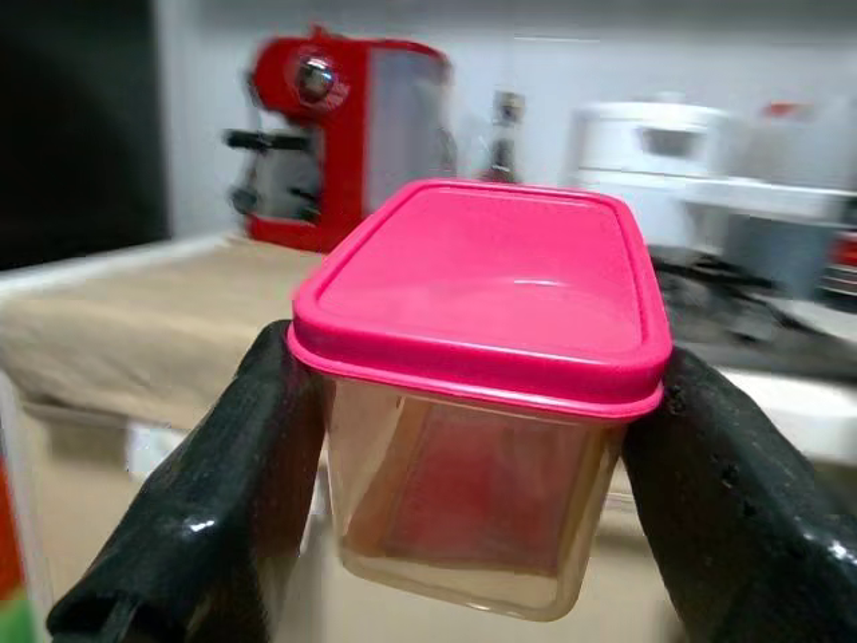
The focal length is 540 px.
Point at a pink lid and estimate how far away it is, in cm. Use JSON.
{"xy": [496, 294], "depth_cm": 9.1}
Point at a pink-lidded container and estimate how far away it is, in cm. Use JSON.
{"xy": [484, 328], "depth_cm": 7.7}
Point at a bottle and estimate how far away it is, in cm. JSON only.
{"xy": [501, 170], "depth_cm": 77.6}
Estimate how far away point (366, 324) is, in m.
0.08
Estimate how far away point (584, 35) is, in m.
0.82
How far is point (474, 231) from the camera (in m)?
0.12
